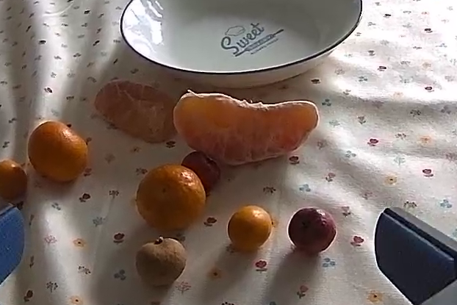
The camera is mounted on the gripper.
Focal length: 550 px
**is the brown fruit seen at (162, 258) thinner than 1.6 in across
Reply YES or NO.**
YES

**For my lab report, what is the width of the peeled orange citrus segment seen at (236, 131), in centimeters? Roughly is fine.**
It's about 4 cm across.

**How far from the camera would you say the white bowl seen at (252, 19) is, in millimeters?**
About 507 mm from the camera.

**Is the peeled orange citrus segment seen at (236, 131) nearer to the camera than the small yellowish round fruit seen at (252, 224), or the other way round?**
Closer: the small yellowish round fruit

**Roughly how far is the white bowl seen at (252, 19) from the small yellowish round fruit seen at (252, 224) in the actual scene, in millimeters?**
It comes to 251 mm.

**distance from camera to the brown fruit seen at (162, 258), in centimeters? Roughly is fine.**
The depth is 28 cm.

